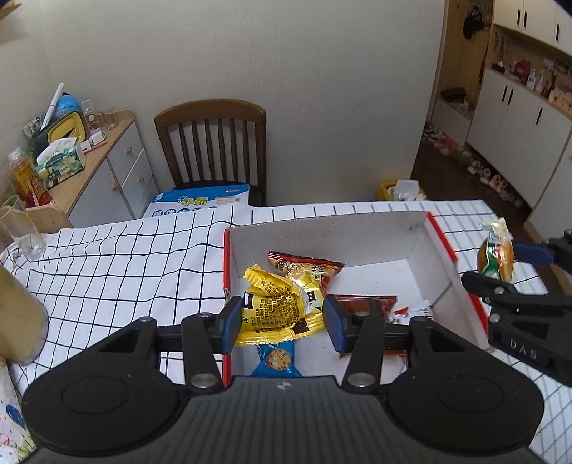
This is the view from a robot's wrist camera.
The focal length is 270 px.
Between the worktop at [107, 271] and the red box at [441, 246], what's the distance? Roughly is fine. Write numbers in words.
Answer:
twenty-one inches
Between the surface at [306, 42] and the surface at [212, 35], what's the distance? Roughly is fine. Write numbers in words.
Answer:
thirteen inches
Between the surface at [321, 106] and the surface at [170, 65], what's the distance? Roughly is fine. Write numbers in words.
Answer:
twenty-four inches
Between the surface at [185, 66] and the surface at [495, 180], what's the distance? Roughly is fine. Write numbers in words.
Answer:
ninety-five inches
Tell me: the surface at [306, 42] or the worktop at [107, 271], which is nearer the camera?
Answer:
the worktop at [107, 271]
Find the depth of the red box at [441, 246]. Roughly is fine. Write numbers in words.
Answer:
twelve inches
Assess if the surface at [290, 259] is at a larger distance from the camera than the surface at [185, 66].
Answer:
no
